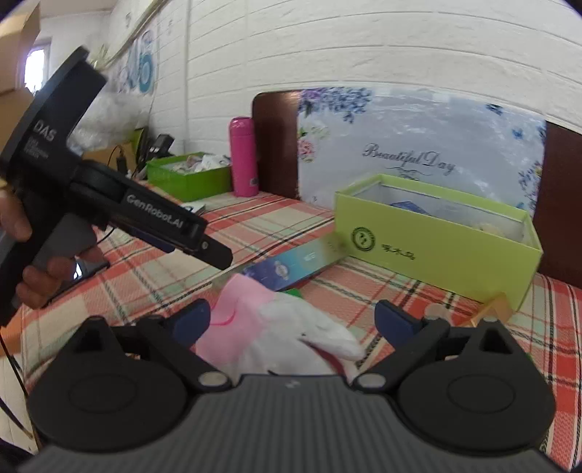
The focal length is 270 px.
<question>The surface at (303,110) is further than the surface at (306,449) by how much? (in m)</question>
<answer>0.498m</answer>
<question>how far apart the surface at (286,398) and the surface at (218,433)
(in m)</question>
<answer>0.017m</answer>
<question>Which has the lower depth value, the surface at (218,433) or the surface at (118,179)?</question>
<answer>the surface at (218,433)</answer>
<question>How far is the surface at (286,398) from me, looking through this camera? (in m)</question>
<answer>0.051m</answer>
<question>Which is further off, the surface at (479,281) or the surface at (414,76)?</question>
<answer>the surface at (414,76)</answer>
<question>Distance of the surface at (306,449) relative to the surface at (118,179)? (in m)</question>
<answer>0.143m</answer>
